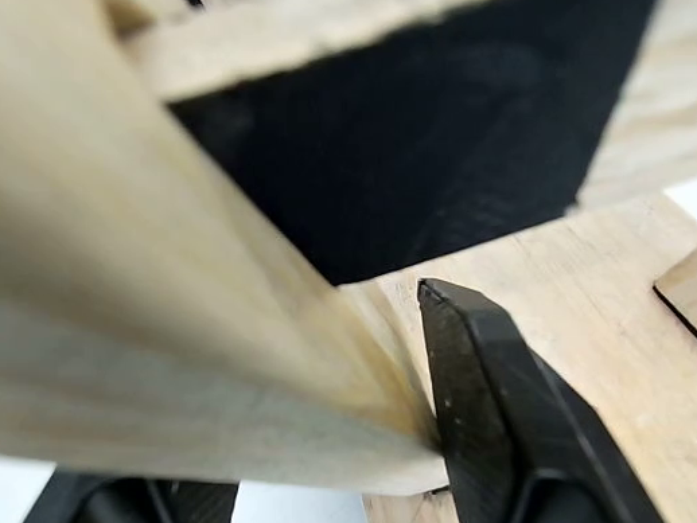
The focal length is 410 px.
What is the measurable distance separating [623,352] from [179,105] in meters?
0.159

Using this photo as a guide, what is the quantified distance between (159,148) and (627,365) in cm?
15.9

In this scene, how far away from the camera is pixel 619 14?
0.041 metres

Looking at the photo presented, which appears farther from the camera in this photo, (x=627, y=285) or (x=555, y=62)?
(x=627, y=285)

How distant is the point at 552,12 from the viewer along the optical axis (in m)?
0.040

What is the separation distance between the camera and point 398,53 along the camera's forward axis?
0.133 feet

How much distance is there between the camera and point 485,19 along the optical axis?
0.130 ft

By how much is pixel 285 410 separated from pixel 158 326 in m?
0.023

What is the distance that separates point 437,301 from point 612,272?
0.115 metres

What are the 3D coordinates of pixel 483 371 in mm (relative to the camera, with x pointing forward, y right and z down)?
(62, 21, 17)

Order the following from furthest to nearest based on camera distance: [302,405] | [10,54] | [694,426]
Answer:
[694,426] > [302,405] > [10,54]

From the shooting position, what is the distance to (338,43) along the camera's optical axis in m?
0.039

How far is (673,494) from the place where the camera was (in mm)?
116

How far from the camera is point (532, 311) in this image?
6.33 inches

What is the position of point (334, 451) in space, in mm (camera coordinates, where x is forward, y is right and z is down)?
(66, -2, 31)

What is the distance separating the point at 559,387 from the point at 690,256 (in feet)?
0.388

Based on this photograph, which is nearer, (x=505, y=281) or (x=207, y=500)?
(x=207, y=500)

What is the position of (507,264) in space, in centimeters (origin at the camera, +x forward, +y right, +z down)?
(17.6, 6.9, 0.1)

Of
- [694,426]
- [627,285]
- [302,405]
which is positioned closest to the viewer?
[302,405]

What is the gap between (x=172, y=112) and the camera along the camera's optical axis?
4.2cm

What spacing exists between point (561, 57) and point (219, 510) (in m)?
0.086

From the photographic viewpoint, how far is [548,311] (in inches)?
6.27
